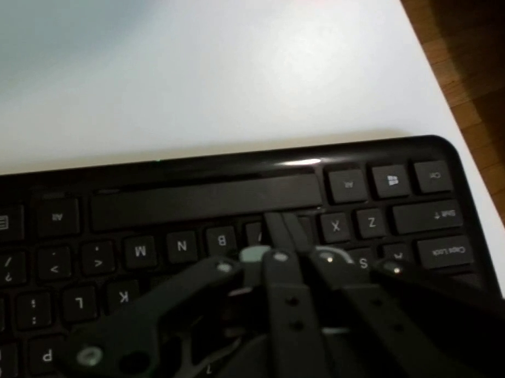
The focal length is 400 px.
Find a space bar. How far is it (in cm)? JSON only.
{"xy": [127, 209], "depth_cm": 19.0}
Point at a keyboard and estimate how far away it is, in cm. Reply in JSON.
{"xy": [5, 257], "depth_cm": 17.9}
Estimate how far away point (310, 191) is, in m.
0.20
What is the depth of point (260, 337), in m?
0.09
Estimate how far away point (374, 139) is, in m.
0.23
